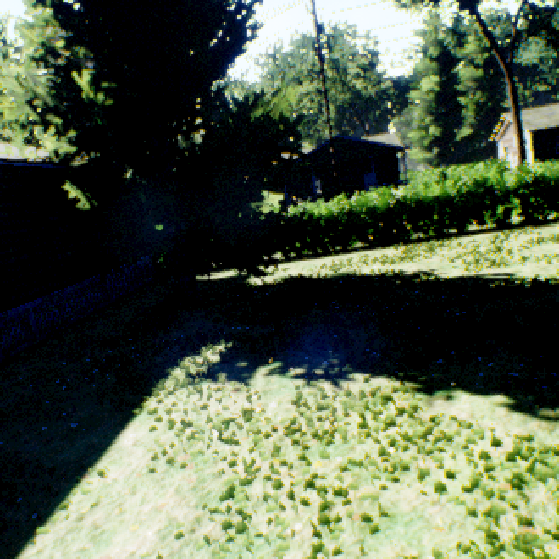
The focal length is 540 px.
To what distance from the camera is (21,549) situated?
4.72 meters

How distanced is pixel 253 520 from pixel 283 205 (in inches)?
1920

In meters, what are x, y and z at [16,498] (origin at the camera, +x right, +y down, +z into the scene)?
(-2.90, 2.41, 5.65)

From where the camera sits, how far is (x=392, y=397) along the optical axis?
6959 millimetres

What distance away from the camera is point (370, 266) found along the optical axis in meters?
17.7

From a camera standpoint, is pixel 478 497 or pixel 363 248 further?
pixel 363 248

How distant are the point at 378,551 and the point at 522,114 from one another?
2366 inches

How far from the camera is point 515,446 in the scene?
5.34 meters

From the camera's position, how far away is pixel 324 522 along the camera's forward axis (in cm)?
459

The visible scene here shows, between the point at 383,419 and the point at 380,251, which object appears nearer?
the point at 383,419

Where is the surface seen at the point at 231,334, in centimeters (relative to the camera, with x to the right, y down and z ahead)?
(-107, 118, 1150)

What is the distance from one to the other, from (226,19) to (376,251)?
10591 millimetres

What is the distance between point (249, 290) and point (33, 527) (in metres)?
11.8

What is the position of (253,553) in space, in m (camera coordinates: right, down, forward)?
(-0.23, 2.19, 4.31)

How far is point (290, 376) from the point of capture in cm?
837

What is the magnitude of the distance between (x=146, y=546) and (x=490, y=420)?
3.81m

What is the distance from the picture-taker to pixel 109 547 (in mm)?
4602

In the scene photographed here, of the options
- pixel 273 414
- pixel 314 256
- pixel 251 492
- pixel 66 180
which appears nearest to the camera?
pixel 251 492

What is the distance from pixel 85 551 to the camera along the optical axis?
4.59 metres

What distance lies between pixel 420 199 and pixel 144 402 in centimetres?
1700

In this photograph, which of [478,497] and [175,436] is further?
[175,436]

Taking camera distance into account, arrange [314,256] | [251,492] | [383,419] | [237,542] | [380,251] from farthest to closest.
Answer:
[314,256], [380,251], [383,419], [251,492], [237,542]

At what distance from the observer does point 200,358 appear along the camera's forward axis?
32.8ft
